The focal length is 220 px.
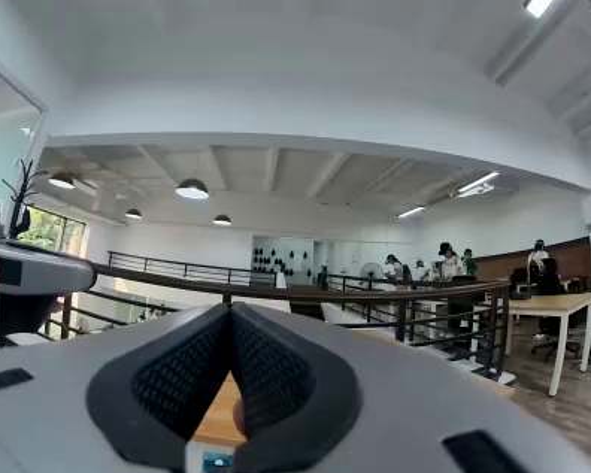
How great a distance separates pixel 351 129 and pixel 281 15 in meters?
1.596

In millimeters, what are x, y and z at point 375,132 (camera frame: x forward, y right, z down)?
(1792, 702, -840)

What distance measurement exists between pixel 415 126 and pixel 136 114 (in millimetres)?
2556

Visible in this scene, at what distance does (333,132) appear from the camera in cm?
172.3

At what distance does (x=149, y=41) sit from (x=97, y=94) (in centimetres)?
88.2

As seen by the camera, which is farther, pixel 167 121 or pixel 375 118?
pixel 375 118

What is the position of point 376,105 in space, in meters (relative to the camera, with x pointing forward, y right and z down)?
(1.858, 0.789, -1.139)

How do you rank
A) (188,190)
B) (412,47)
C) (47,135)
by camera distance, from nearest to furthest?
(47,135)
(412,47)
(188,190)

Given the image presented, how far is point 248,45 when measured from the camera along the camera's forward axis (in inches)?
68.56

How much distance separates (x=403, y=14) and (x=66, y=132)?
12.407 feet

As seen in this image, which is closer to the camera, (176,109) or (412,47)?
(176,109)

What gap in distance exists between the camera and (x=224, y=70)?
1.678m

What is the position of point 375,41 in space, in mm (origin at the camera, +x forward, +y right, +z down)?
(1972, 1019, -2058)

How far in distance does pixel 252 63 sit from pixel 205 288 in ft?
6.676

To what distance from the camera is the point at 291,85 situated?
1751 millimetres

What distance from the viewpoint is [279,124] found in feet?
5.443

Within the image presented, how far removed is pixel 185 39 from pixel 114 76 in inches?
35.58

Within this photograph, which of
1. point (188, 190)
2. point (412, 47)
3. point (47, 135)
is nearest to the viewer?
point (47, 135)

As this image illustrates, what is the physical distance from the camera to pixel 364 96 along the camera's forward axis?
1.857m

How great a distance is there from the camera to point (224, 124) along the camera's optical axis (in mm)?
1588

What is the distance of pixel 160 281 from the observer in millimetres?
1407

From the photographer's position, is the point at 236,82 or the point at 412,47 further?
the point at 412,47

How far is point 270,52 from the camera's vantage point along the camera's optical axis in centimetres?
177.2
